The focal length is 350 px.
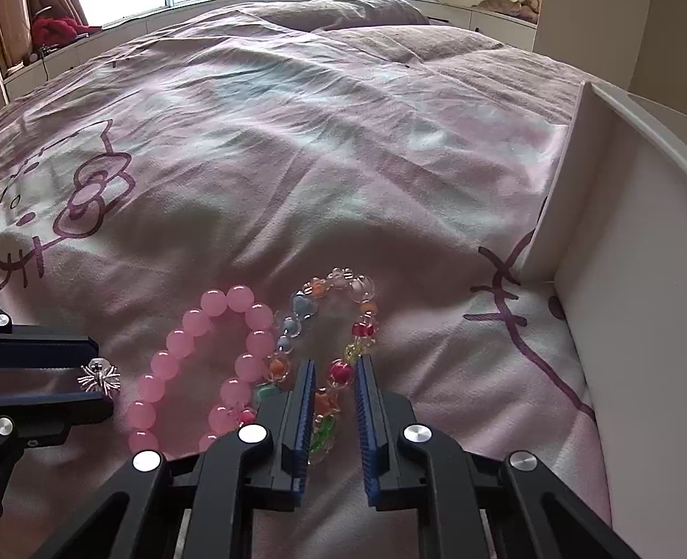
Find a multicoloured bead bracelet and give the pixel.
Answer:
(337, 278)

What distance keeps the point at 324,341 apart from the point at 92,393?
98mm

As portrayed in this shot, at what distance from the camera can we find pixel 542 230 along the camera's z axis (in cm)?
12.9

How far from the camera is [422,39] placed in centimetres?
43.8

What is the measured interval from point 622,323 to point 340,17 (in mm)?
636

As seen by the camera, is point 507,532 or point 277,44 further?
point 277,44

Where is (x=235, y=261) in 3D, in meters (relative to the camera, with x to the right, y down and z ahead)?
(-0.050, -0.008, 0.153)

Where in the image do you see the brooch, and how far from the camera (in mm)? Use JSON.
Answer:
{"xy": [97, 376], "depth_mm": 117}

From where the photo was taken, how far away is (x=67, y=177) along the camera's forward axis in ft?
0.579

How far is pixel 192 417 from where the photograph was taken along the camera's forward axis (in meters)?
0.117

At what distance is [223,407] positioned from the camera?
12.0 cm

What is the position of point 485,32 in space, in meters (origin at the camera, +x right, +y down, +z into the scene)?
(0.664, -1.135, 1.192)

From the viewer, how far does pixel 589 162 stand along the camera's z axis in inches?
3.81

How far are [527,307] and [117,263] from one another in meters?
0.197

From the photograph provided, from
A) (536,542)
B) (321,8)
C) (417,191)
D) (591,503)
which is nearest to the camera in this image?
(536,542)

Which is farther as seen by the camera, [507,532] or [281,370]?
[281,370]

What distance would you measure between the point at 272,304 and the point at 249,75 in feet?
0.780

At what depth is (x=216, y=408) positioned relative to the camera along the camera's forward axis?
0.390 ft

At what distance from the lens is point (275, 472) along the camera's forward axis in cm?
6.8
